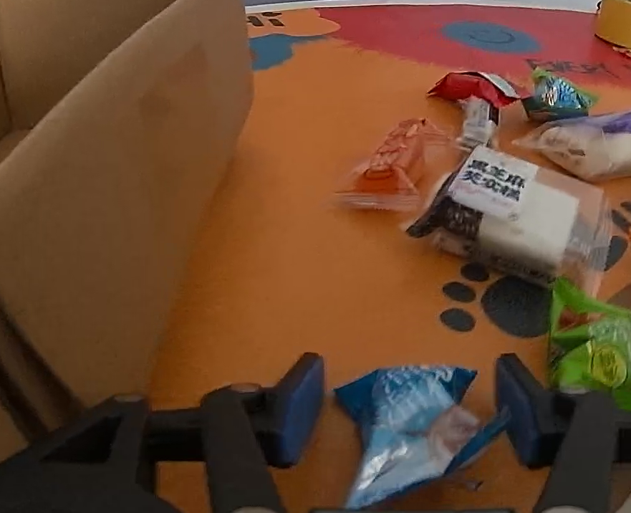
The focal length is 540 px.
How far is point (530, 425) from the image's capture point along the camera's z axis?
0.323 feet

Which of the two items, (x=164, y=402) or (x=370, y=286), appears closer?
(x=164, y=402)

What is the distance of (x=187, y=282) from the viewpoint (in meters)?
0.21

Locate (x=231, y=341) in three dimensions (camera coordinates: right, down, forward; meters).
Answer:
(-0.030, 0.030, 0.187)

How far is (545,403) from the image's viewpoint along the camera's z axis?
101 millimetres

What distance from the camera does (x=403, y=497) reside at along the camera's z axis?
140mm

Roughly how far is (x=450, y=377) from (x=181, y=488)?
0.08m

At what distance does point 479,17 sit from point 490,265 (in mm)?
398

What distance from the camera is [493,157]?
0.736 ft

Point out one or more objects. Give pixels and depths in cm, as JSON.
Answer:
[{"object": "black-and-white sesame cake", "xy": [510, 212], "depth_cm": 19.7}, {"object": "open cardboard box", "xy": [58, 135], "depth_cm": 10.2}, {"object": "purple wrapper", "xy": [624, 123], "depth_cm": 24.7}, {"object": "green packet", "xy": [597, 350], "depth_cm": 14.7}, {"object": "blue snack packet", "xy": [399, 448], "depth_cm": 12.9}]

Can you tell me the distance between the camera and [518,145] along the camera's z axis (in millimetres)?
283

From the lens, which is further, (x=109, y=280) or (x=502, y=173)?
(x=502, y=173)

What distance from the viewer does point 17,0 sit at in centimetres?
23.6

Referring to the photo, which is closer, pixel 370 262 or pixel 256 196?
pixel 370 262

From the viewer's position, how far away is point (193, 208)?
0.19 metres

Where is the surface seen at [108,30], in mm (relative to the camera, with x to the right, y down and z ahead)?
(-111, -113, 242)

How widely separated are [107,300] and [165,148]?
55mm

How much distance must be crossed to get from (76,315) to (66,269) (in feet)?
0.04
